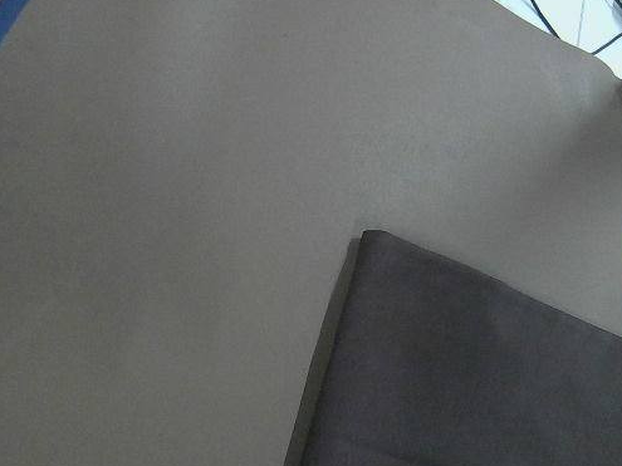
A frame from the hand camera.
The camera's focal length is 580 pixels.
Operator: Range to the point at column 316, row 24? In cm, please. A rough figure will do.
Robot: Roughly 34 centimeters.
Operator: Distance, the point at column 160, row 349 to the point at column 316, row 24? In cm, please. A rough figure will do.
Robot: Roughly 20 centimeters.
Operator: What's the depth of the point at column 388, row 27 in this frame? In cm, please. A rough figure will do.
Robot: Roughly 36 centimeters.
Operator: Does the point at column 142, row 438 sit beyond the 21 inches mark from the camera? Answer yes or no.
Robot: No.
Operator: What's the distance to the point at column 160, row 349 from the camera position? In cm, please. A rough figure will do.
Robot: Roughly 26 centimeters.
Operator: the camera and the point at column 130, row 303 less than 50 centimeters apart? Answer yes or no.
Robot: Yes.
